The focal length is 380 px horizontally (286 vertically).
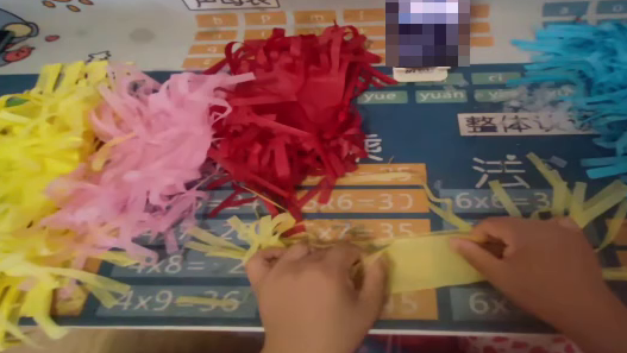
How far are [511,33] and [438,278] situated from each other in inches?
16.25

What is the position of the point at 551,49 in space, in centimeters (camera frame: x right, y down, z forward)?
(29.2, -20.6, 40.1)

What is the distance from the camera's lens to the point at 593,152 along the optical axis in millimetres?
345

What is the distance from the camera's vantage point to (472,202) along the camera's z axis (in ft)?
1.15

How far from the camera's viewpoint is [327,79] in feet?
1.47

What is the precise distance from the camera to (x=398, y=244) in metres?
0.35

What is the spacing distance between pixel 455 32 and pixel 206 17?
359 mm

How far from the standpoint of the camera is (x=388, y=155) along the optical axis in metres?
0.39

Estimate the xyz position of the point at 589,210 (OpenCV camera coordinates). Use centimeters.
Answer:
(25.6, 4.3, 32.2)

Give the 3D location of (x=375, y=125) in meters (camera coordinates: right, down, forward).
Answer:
(0.072, -0.078, 0.418)

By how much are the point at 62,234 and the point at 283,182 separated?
0.697 ft

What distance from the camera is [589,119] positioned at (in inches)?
14.21

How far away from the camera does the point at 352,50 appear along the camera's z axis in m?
0.44

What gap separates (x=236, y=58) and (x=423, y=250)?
1.219 ft

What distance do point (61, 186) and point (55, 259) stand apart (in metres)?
0.09

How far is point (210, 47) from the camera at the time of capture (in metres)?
0.53

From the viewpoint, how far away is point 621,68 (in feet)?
1.17
